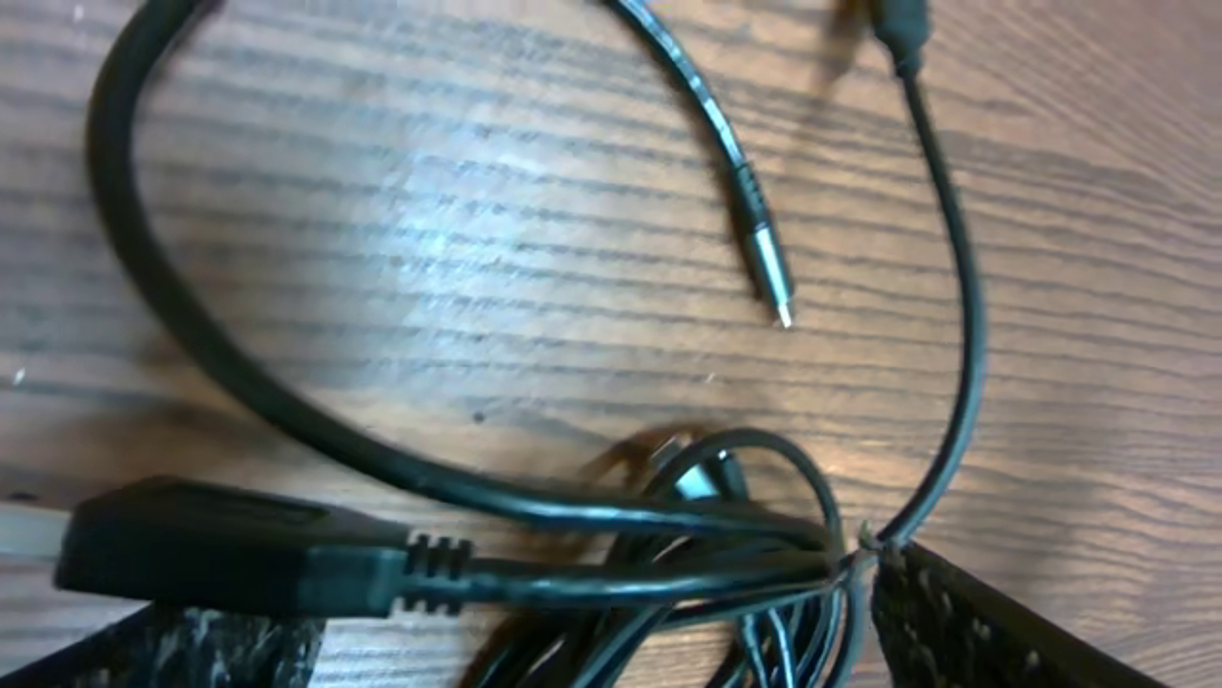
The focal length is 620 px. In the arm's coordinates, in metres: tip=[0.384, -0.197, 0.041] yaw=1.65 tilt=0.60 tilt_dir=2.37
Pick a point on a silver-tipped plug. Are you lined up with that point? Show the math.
Silver-tipped plug: pixel (766, 258)
Where the gripper would land if it went straight down: (521, 492)
Gap right in the image: about 0.068 m
Gap up in the image: about 0.052 m
Image right, in the arm's axes = (cos(yaw), sin(yaw)) = (cos(1.65), sin(1.65)) = (-0.079, 0.997)
Image up, in the arm's axes = (-sin(yaw), cos(yaw)) = (-0.997, -0.079)
Move = gap right * image right + gap up * image up = 0.068 * (-0.079, 0.997) + 0.052 * (-0.997, -0.079) = (-0.057, 0.064) m
Target = tip + move = (0.384, -0.197) + (-0.057, 0.064) = (0.327, -0.133) m
Length of the move = sqrt((-0.057)^2 + 0.064^2) = 0.086 m
Lined up (within 0.02 m)? 0.086 >= 0.02, so no
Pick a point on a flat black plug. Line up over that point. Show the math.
Flat black plug: pixel (210, 555)
Where the gripper would land if it went straight down: (521, 492)
Gap right in the image: about -0.051 m
Gap up in the image: about 0.011 m, after correcting for the viewing angle (in raw pixels, the point is below the landing spot)
Image right, in the arm's axes = (cos(yaw), sin(yaw)) = (cos(1.65), sin(1.65)) = (-0.079, 0.997)
Image up, in the arm's axes = (-sin(yaw), cos(yaw)) = (-0.997, -0.079)
Move = gap right * image right + gap up * image up = -0.051 * (-0.079, 0.997) + 0.011 * (-0.997, -0.079) = (-0.007, -0.052) m
Target = tip + move = (0.384, -0.197) + (-0.007, -0.052) = (0.377, -0.249) m
Length of the move = sqrt((-0.007)^2 + (-0.052)^2) = 0.052 m
Already lined up (within 0.02 m)? 0.052 >= 0.02, so no
